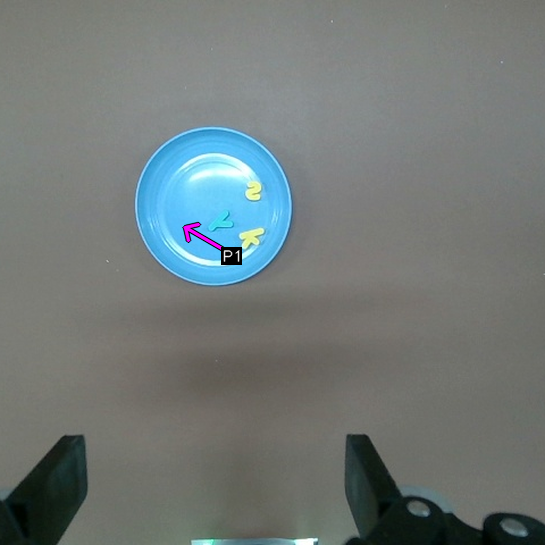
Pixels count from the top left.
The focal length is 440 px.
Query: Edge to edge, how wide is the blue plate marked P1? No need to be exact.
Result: 199 mm
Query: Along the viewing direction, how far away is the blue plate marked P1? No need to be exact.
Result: 575 mm
